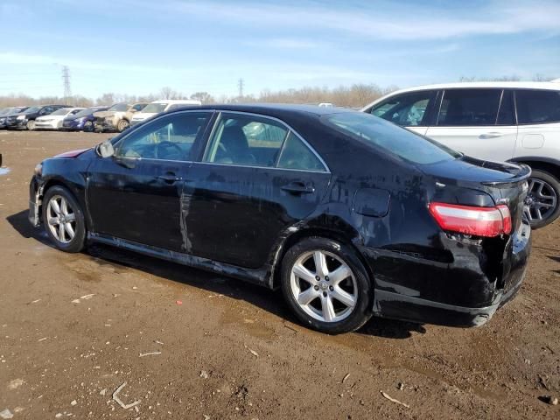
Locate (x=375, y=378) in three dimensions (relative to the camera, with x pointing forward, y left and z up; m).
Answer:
(2.89, -0.59, -1.03)

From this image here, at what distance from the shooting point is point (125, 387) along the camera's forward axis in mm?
2736

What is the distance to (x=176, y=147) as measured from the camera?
418 centimetres

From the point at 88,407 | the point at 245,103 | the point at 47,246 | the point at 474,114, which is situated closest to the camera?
the point at 88,407

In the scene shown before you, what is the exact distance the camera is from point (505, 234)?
2895 millimetres

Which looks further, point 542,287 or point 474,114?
point 474,114

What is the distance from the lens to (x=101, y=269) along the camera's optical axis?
4.61 meters

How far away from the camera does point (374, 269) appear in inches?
123

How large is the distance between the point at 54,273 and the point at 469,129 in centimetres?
529

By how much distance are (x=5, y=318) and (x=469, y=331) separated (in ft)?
11.5

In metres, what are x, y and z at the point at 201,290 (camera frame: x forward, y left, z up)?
(4.17, 0.69, -0.72)

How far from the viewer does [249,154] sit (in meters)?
3.79

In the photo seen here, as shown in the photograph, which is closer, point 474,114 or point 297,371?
point 297,371

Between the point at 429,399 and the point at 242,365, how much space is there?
113 cm

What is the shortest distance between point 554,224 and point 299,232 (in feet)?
15.9

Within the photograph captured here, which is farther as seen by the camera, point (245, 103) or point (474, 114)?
point (474, 114)

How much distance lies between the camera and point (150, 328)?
3443 mm

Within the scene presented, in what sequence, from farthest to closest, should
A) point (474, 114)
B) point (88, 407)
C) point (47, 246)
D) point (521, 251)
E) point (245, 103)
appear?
1. point (474, 114)
2. point (47, 246)
3. point (245, 103)
4. point (521, 251)
5. point (88, 407)

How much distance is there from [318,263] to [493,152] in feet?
12.9

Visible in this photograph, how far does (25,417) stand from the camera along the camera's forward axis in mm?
2469

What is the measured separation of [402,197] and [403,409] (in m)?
1.26

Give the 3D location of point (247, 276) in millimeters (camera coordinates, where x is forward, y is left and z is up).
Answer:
(3734, 260, -531)

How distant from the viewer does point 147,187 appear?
417 cm
